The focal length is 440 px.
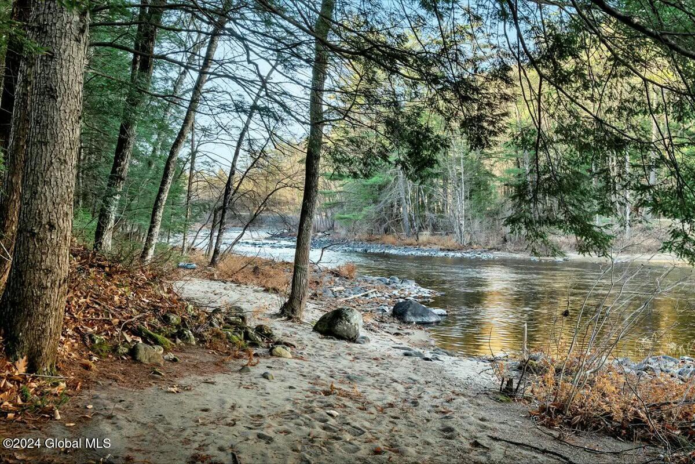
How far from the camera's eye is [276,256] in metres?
23.9

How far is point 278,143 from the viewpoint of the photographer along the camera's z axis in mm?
5539

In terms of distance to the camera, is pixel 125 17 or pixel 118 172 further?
pixel 118 172

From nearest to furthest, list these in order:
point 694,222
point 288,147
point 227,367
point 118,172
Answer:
1. point 694,222
2. point 227,367
3. point 288,147
4. point 118,172

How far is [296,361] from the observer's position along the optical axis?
20.7 feet

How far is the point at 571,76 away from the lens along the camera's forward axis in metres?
4.92

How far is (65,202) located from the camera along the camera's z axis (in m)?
3.92

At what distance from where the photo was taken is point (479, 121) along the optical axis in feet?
15.8

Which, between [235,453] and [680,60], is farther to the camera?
[680,60]

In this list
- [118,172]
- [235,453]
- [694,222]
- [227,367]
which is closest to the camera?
[235,453]

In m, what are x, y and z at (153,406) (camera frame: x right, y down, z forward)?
(-1.71, 1.53, 3.86)

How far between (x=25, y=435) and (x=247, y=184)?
12.3 m

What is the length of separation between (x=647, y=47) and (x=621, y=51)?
9.5 inches

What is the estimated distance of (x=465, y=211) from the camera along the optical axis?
35.7 meters

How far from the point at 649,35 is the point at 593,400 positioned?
4.04 metres

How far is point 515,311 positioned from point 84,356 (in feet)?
36.4

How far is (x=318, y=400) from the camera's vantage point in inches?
187

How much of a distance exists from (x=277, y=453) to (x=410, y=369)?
4.01 meters

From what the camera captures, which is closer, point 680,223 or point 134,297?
point 680,223

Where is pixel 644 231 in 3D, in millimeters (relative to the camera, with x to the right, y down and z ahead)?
(4371, -13, 6465)

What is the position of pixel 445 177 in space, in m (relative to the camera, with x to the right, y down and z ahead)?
(7.98, -4.43, 35.97)

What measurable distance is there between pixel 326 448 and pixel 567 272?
19.7 m

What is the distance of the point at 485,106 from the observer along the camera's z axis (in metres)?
4.78
